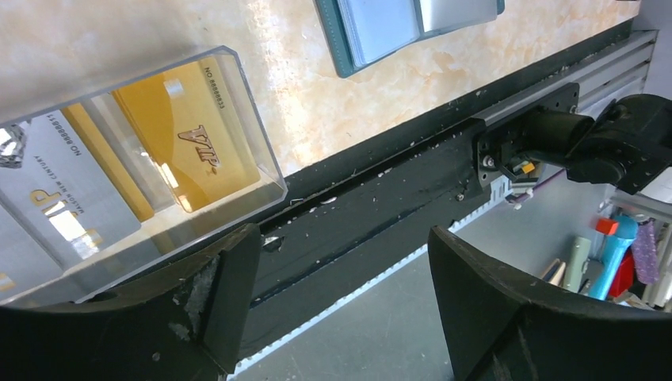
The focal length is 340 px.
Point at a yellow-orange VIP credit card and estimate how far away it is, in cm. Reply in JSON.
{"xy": [176, 105], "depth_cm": 19.7}
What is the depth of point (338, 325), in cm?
37.4
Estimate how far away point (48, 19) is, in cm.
17.7
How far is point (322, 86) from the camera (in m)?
0.27
